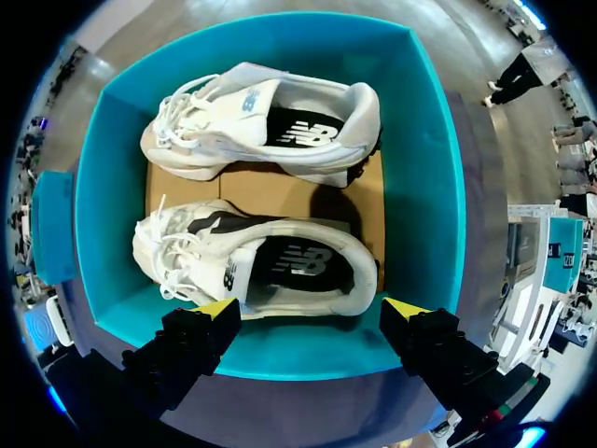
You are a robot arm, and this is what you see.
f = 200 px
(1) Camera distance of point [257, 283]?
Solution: Looks like 7.4 inches.
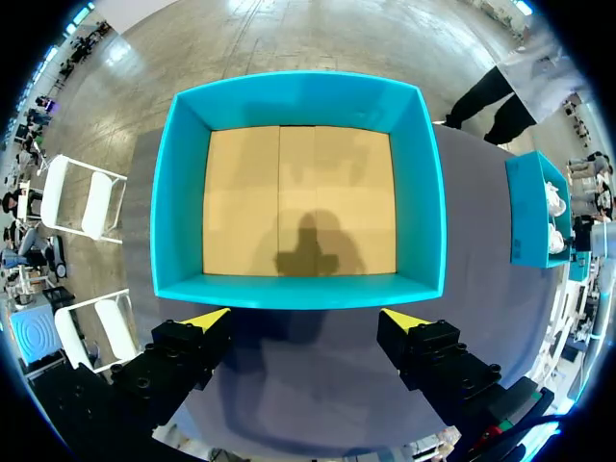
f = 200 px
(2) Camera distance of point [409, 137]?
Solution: Looks like 10.4 inches.
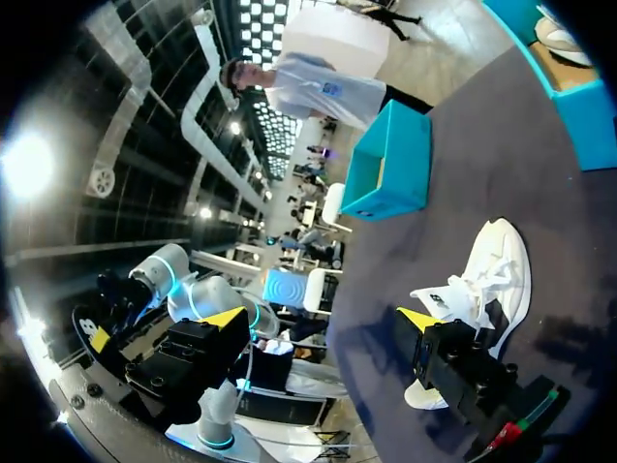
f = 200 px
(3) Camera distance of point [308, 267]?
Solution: Looks like 174.4 inches.
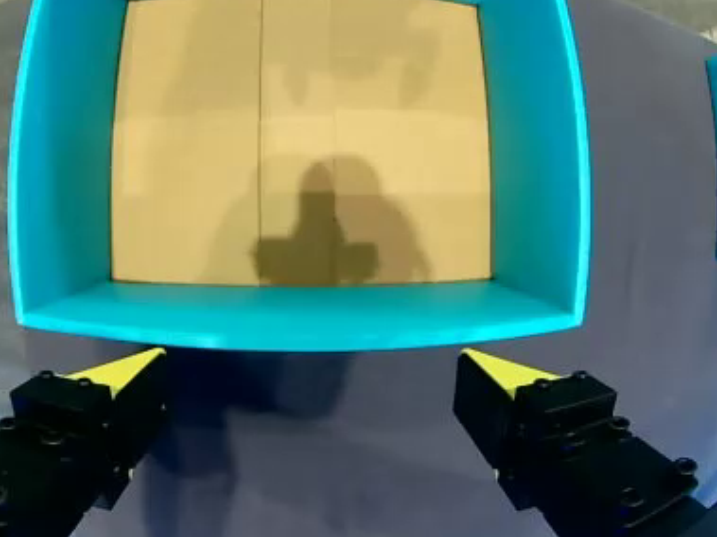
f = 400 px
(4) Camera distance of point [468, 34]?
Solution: Looks like 12.8 inches.
